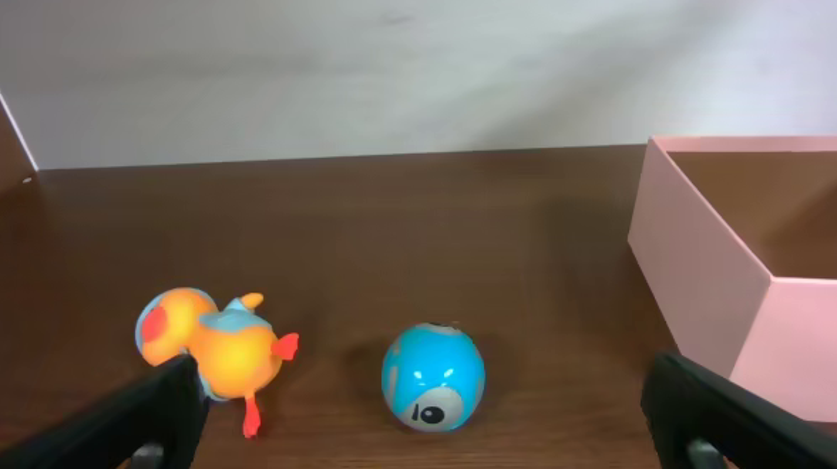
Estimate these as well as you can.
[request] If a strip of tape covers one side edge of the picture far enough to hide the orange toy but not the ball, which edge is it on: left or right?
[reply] Left.
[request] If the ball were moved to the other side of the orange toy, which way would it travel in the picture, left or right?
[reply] Left.
